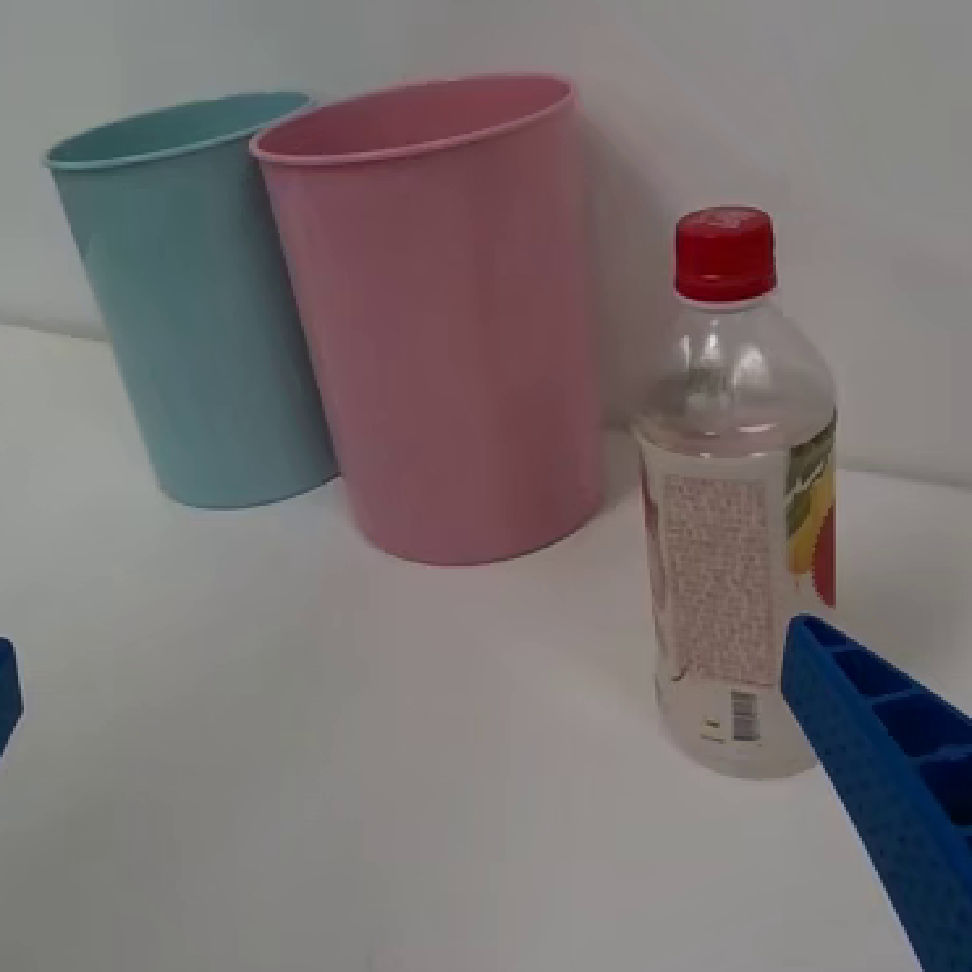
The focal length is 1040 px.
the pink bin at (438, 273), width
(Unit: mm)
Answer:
Around 144 millimetres across.
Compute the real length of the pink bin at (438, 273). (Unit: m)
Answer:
Roughly 0.264 metres.
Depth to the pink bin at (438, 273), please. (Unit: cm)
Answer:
Depth: 46.8 centimetres.
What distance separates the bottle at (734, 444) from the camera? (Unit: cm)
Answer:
32.5 centimetres.
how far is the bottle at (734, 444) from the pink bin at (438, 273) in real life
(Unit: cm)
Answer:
18.1 centimetres or so.
